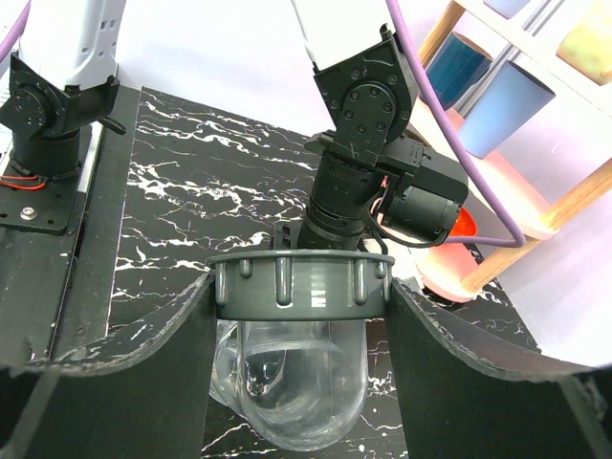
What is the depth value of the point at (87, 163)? Close to 47.8 cm.
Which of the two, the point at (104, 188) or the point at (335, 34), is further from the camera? The point at (104, 188) is further.
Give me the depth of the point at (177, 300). Its depth is about 11.6 cm.
